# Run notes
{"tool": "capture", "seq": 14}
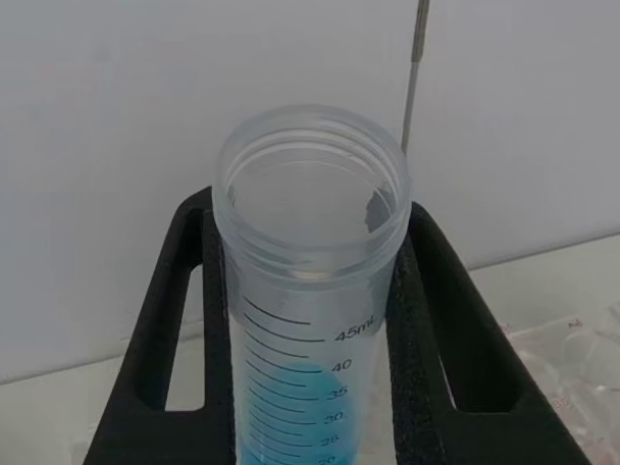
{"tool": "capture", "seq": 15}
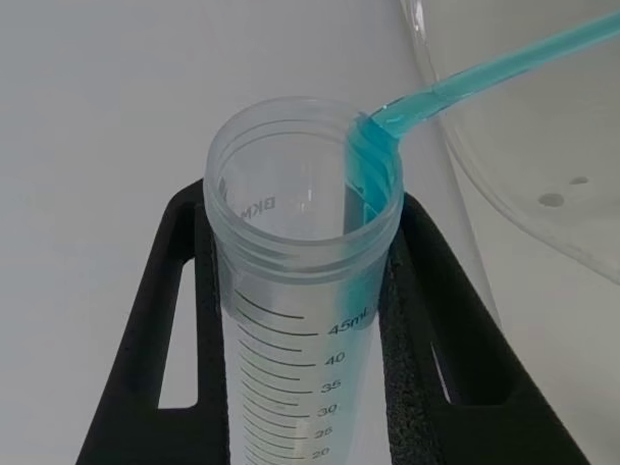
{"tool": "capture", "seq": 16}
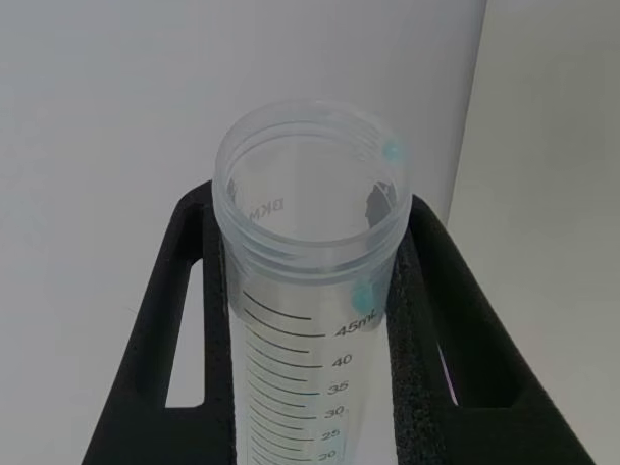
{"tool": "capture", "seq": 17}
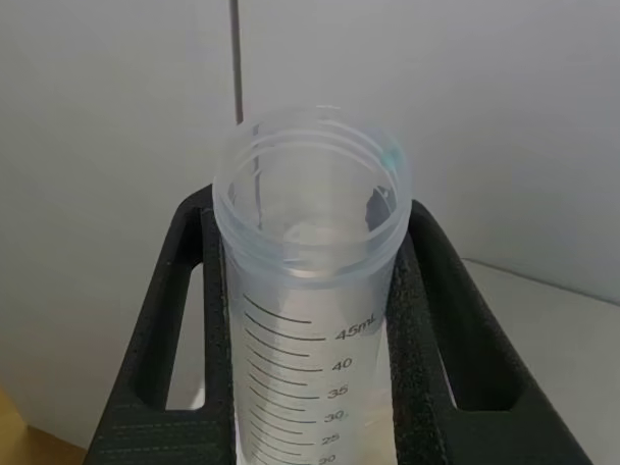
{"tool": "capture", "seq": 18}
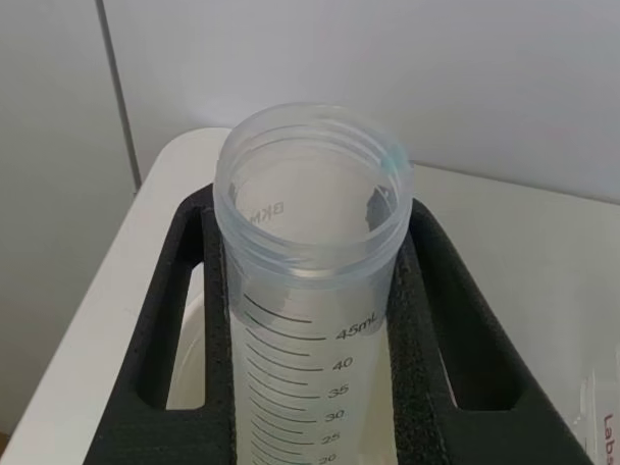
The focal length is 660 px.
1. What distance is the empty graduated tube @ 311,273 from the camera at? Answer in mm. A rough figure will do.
~107 millimetres
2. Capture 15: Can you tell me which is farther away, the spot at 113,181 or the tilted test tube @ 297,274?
the spot at 113,181
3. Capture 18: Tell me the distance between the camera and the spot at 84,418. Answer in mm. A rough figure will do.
~252 millimetres
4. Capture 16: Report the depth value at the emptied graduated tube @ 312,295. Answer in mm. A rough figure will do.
~111 millimetres
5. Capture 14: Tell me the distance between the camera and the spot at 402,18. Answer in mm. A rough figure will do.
~279 millimetres
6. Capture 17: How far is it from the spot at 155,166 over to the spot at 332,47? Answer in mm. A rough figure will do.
~165 millimetres
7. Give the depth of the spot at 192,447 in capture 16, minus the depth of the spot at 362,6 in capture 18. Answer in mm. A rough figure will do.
-192 millimetres
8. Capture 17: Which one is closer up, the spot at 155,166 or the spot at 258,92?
the spot at 258,92
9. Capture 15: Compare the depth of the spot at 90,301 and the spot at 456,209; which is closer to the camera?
the spot at 90,301
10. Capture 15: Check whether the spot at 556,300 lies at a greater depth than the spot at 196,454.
yes
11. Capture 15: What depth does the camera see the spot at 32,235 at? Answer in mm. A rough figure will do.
~338 millimetres
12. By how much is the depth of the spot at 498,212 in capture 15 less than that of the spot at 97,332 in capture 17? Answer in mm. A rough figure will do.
274 millimetres
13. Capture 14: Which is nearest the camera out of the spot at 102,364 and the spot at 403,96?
the spot at 403,96
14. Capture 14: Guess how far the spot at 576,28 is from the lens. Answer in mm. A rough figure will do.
~316 millimetres
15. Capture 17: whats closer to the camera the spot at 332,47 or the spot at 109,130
the spot at 332,47
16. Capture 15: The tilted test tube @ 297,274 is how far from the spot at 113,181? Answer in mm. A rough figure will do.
~266 millimetres
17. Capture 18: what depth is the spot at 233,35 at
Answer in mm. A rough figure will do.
~289 millimetres
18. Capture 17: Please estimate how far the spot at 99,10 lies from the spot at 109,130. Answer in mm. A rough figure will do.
~92 millimetres
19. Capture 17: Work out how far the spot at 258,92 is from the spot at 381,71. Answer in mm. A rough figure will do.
~66 millimetres
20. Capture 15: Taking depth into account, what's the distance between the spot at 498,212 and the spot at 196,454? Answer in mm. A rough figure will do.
~344 millimetres
